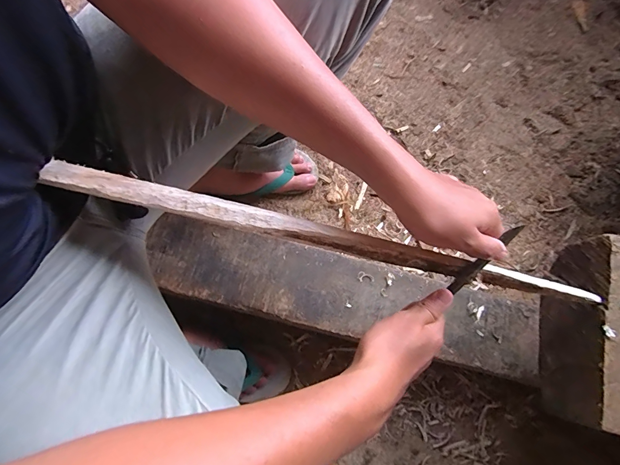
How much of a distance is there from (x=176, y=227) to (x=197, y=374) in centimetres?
26.6

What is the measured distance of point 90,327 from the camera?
31.0 centimetres

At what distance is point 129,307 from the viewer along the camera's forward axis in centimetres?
34.7

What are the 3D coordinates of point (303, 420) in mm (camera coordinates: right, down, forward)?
(-4, 126, 237)

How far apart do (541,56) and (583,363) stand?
0.731m

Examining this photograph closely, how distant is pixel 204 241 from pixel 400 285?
1.016 feet

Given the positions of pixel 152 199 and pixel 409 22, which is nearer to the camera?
pixel 152 199

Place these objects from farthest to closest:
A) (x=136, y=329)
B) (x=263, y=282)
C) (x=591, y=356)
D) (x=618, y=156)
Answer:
(x=618, y=156) → (x=263, y=282) → (x=591, y=356) → (x=136, y=329)

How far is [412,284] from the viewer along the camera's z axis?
55.4 centimetres

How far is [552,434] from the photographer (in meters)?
0.585

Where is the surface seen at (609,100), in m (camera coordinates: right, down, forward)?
(0.651, -0.288, 0.766)

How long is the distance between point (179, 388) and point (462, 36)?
0.924 m

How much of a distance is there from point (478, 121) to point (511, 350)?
1.551ft

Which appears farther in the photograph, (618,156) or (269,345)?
(618,156)

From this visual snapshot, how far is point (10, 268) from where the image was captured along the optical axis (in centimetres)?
28.0

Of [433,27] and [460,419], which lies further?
[433,27]

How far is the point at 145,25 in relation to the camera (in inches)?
9.79

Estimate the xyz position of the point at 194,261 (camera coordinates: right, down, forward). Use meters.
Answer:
(-0.170, 0.043, 0.517)

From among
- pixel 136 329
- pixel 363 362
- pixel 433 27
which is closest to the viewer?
pixel 363 362

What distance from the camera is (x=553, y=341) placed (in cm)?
42.9

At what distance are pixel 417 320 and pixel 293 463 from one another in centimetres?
16.8

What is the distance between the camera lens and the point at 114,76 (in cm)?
33.7

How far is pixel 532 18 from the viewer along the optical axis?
0.834m
